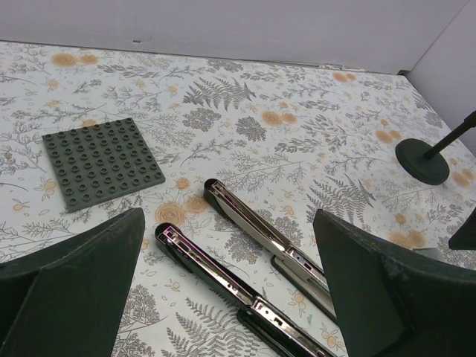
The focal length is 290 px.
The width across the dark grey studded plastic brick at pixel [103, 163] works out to 0.125 meters.
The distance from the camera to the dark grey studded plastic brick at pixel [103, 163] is 0.395 meters.
